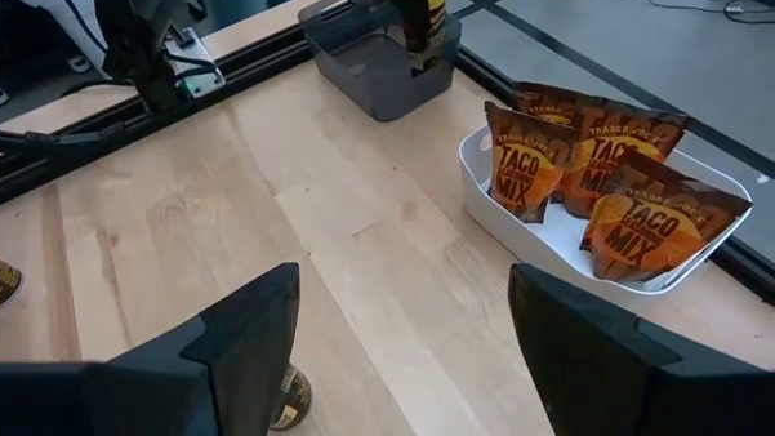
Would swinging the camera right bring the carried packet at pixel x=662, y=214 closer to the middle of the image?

yes

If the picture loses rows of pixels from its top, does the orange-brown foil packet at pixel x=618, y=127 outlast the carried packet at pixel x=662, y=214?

no

